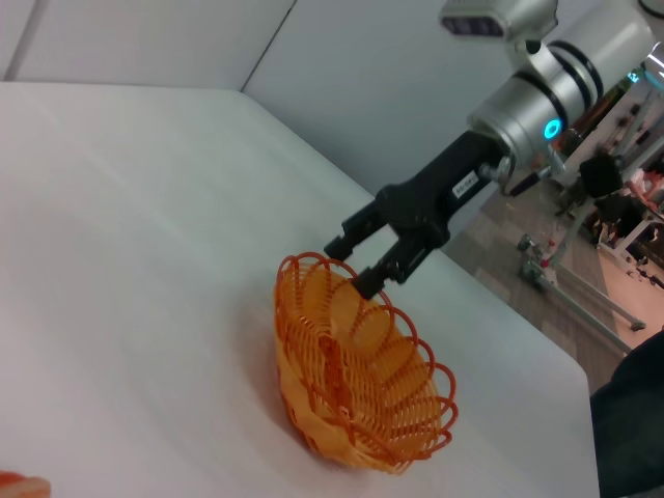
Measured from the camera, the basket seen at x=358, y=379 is 44.0 centimetres away.
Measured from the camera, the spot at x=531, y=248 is 363.9 centimetres away.
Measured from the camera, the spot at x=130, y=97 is 64.1 centimetres away.
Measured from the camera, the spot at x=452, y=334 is 64.8 centimetres away.
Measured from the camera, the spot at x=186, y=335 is 39.8 centimetres away.
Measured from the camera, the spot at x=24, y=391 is 29.8 centimetres away.
